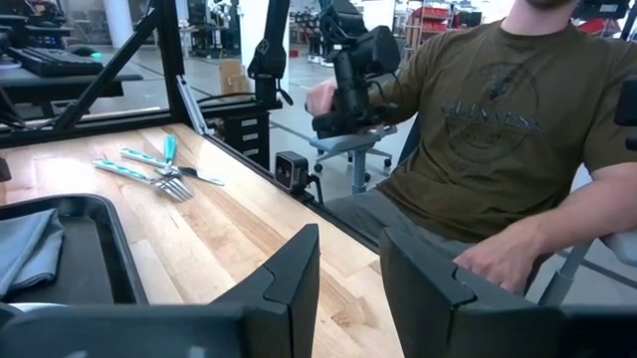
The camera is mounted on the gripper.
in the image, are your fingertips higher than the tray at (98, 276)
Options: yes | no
yes
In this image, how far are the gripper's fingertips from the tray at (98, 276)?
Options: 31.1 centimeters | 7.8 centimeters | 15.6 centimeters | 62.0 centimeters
31.1 centimeters
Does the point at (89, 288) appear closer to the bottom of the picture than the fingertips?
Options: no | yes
yes
